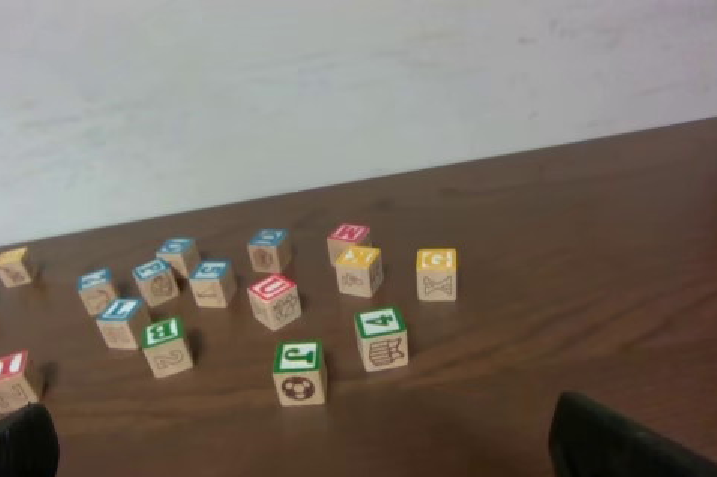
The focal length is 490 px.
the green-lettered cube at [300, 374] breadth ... 0.033 metres.
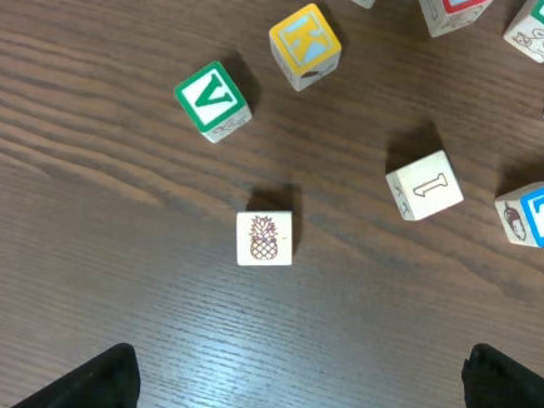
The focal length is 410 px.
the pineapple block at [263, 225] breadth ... 0.030 metres.
